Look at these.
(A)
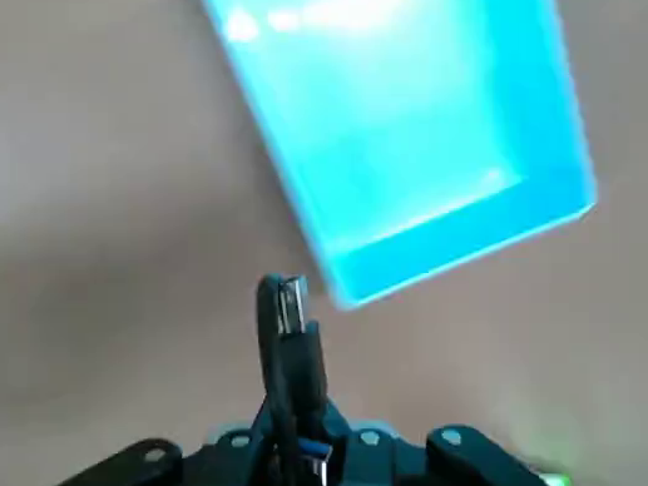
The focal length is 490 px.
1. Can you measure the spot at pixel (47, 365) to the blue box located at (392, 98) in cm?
46
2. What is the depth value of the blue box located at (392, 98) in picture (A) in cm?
47
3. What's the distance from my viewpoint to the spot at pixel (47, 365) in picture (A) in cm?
53
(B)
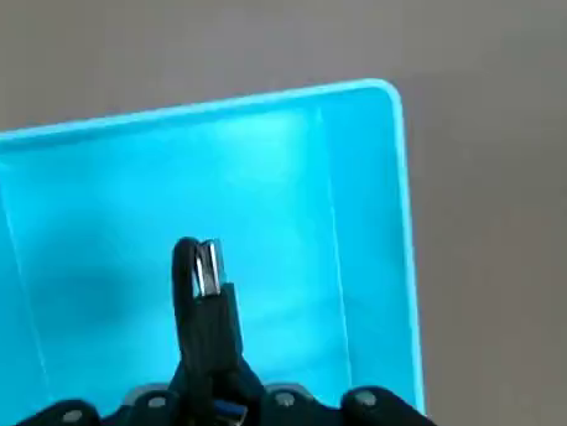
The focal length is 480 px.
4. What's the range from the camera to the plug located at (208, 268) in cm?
14
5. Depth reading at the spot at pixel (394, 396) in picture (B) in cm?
11
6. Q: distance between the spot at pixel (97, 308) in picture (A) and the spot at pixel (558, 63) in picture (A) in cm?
50
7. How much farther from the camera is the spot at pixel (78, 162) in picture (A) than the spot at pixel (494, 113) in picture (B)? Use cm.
12
